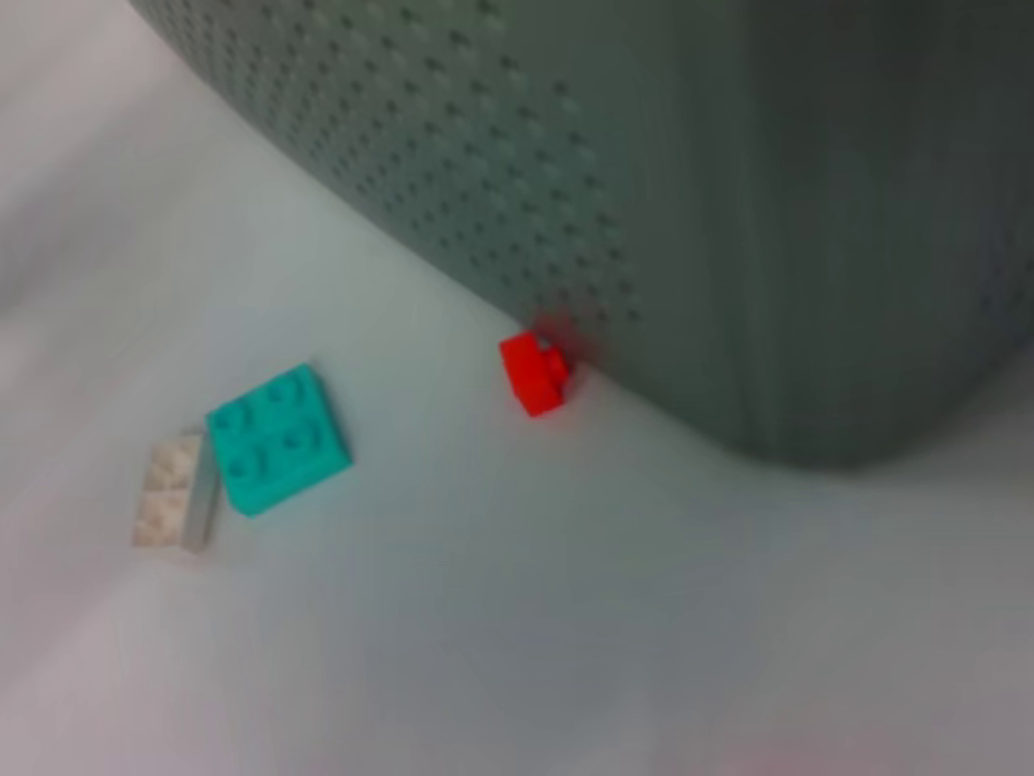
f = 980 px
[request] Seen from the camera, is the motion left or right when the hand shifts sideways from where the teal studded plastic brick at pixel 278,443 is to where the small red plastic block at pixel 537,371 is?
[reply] right
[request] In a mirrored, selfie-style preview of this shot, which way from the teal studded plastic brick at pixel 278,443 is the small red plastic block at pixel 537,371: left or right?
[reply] left
